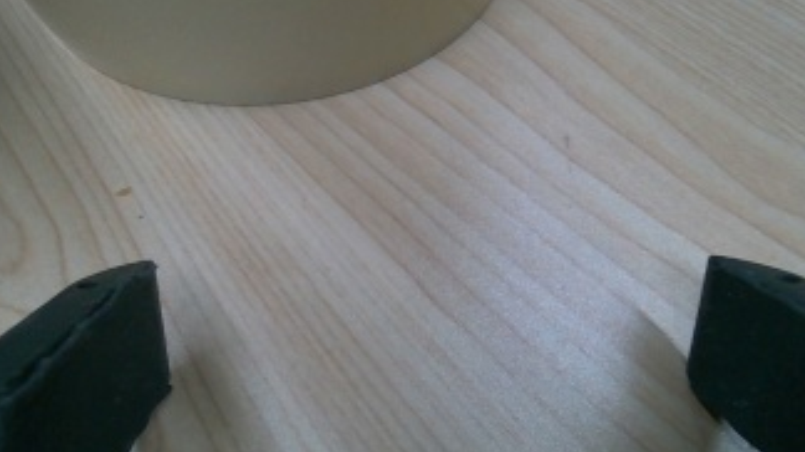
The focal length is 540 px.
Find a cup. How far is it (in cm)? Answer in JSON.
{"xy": [219, 21], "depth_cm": 10.0}
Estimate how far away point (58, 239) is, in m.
0.108
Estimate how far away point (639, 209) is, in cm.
11.0
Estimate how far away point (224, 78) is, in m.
0.114
